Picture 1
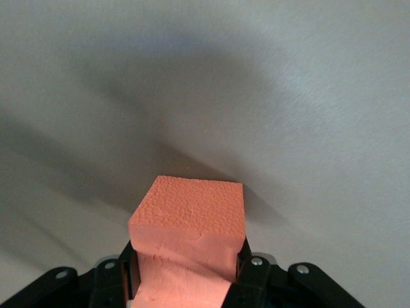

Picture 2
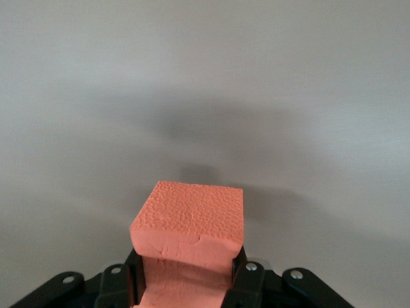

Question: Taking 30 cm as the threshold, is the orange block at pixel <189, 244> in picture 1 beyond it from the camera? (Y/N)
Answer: N

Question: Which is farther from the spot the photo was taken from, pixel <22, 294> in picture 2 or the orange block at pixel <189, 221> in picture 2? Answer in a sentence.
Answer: That's pixel <22, 294> in picture 2.

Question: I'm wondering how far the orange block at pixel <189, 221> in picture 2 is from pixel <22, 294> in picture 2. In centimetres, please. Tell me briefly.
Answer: Approximately 36.2 cm.

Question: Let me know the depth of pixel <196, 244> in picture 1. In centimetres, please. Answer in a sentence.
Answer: The depth is 12.6 cm.

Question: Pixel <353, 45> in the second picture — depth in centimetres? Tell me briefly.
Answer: Around 19.6 cm.

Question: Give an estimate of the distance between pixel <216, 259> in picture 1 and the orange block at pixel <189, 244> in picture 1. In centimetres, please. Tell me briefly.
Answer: About 1.6 cm.

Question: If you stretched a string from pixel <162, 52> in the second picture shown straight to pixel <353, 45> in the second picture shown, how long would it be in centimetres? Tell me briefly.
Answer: approx 16.9 cm

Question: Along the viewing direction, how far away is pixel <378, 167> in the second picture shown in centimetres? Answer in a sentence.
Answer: That's 20.0 cm.

